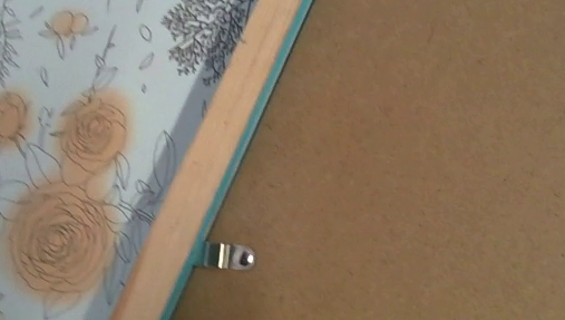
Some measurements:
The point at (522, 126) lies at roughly 15.4 centimeters from the camera.
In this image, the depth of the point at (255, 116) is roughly 15.5 centimeters.
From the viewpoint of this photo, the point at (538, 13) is 16.3 centimeters away.
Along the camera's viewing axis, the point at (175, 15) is 18.7 centimeters out.
